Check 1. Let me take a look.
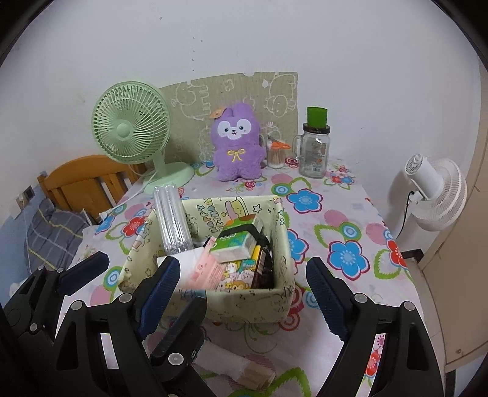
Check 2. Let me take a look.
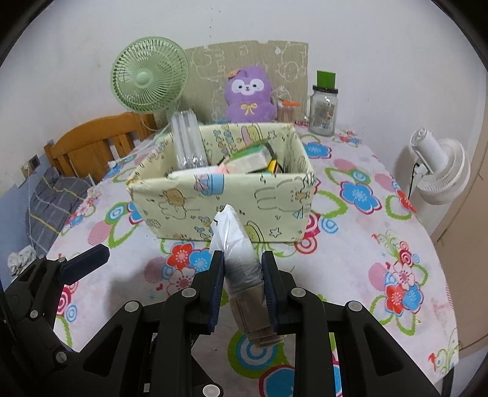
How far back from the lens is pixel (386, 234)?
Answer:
roughly 21.3 centimeters
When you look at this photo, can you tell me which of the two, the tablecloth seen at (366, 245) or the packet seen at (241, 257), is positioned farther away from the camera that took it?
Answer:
the tablecloth
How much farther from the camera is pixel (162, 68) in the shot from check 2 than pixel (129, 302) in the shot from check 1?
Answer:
24.7 centimeters
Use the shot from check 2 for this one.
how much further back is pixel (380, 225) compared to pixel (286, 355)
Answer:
roughly 9.6 centimeters
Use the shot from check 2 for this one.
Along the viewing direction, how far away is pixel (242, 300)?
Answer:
roughly 10.5 centimeters
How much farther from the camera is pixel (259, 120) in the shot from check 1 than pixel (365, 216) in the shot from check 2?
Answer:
28.4 centimeters
